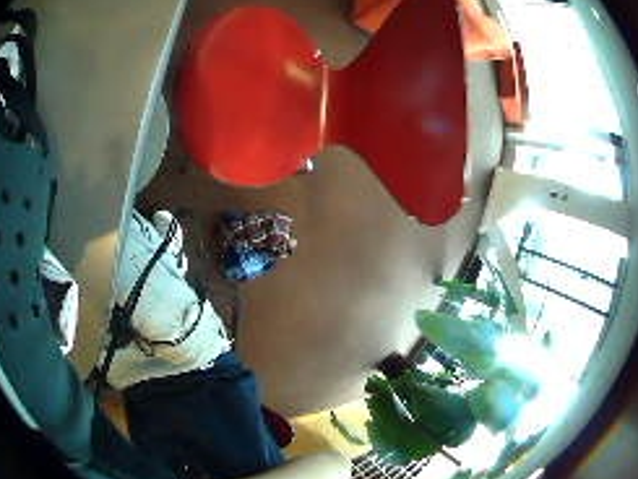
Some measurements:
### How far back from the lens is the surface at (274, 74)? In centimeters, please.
31.7

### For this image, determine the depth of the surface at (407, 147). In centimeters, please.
31.5

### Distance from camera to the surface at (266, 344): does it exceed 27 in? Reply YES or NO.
YES

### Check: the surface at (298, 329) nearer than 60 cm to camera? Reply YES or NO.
NO

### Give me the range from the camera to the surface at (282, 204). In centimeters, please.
88.1

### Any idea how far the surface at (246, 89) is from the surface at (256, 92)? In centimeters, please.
2.3

